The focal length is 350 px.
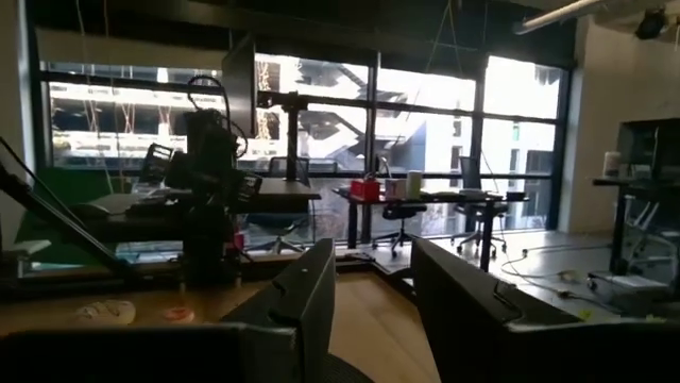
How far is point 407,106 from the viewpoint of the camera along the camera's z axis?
13.517 feet

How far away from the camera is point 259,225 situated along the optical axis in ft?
11.200

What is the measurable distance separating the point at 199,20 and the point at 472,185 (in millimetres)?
3630

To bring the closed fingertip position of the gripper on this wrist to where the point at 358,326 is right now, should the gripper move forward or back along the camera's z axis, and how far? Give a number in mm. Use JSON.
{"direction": "forward", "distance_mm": 464}

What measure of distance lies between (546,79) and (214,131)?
530.4 cm

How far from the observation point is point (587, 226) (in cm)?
486.7

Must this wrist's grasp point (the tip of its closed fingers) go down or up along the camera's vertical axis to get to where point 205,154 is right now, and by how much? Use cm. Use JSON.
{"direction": "up", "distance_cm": 8.2}

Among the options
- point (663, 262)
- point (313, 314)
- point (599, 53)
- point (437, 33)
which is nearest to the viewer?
point (313, 314)

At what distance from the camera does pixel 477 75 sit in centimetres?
431.5

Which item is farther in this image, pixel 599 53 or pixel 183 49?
pixel 599 53

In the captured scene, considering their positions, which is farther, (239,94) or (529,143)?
(529,143)

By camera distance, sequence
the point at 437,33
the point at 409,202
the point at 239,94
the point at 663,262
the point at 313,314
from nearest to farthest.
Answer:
the point at 313,314 < the point at 239,94 < the point at 409,202 < the point at 663,262 < the point at 437,33

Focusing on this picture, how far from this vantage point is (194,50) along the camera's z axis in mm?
3298

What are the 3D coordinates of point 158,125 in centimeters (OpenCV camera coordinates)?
(-182.1, -65.1, 331.6)

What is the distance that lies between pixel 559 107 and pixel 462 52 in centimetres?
177.9

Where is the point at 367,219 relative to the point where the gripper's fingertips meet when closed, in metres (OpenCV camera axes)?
(0.219, 0.284, 3.679)

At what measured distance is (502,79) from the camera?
14.752 ft

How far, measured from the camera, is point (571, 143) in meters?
4.761

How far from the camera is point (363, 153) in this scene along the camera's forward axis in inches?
156.20

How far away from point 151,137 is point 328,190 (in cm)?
182.4

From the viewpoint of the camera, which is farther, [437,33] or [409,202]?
[437,33]

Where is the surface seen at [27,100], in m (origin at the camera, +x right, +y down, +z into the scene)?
(-2.589, -0.741, 2.756)

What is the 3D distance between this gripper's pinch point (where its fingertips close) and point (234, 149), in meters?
0.539

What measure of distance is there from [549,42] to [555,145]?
55.29 inches

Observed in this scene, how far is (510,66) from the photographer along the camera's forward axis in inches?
177.50

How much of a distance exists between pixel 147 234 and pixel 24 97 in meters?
2.780

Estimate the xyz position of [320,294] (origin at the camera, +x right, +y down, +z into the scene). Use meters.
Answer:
(-0.006, 0.022, 0.075)
